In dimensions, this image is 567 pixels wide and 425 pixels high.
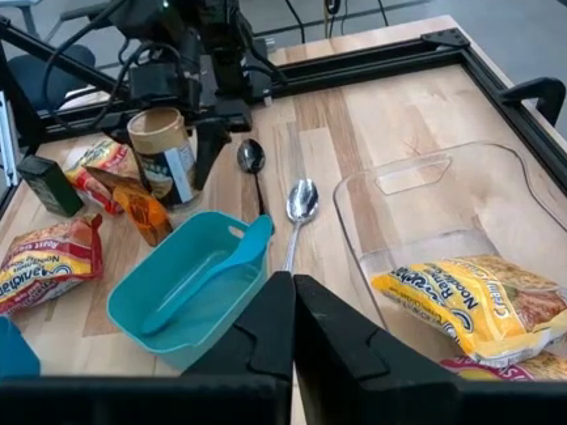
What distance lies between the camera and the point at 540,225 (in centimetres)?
45.8

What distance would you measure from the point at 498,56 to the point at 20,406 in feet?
8.644

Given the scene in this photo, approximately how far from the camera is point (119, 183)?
495 mm

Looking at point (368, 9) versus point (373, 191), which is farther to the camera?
point (368, 9)

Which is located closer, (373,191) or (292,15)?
(373,191)

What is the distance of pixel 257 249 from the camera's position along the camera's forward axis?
40.7 centimetres

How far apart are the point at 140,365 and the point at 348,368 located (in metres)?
0.398

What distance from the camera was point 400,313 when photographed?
1.340ft

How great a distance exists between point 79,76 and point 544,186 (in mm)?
660

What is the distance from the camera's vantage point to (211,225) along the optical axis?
1.511 feet

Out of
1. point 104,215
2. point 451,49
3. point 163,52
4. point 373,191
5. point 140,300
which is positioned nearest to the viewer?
point 140,300

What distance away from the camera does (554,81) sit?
1.883 feet

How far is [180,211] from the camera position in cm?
52.6

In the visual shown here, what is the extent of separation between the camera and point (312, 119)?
0.655 metres

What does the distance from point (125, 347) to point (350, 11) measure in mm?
2931

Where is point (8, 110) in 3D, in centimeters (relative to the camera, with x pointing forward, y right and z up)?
(65.5, -44.6, 16.6)

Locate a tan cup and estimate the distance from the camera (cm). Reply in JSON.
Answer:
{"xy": [160, 153], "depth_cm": 45.3}

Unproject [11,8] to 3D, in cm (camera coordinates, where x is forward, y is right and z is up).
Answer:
(172.1, -115.8, 86.9)

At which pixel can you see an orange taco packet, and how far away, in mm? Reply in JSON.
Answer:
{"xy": [146, 215], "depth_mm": 478}
